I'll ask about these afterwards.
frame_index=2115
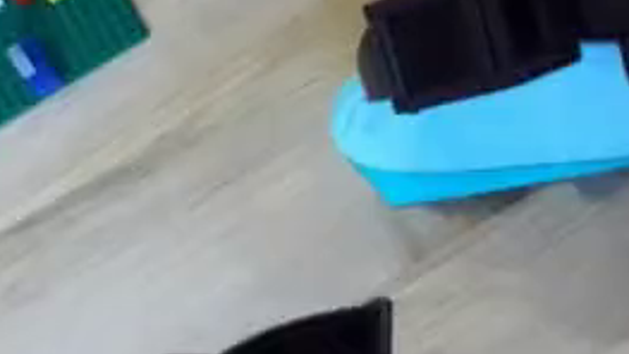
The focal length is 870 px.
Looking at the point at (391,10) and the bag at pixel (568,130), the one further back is the bag at pixel (568,130).
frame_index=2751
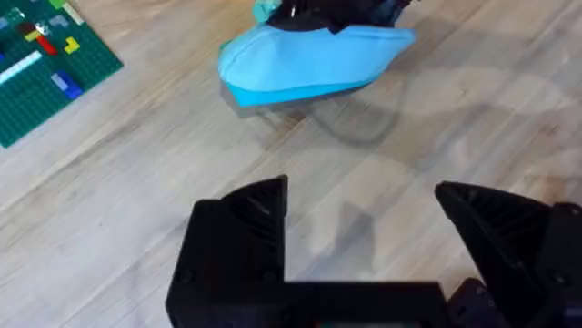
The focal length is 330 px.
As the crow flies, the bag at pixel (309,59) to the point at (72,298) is 35.7 cm.
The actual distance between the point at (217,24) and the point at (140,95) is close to 13.8 cm.
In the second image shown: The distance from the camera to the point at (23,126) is 38.1 cm.
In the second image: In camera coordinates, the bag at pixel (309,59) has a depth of 34.4 cm.
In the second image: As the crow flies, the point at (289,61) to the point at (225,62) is 6.4 cm.
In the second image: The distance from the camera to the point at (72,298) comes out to 35.5 cm.
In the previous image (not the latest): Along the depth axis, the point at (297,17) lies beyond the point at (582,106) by 11.7 cm.
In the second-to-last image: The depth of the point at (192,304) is 47.3 cm.
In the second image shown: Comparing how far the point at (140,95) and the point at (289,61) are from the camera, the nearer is the point at (289,61).
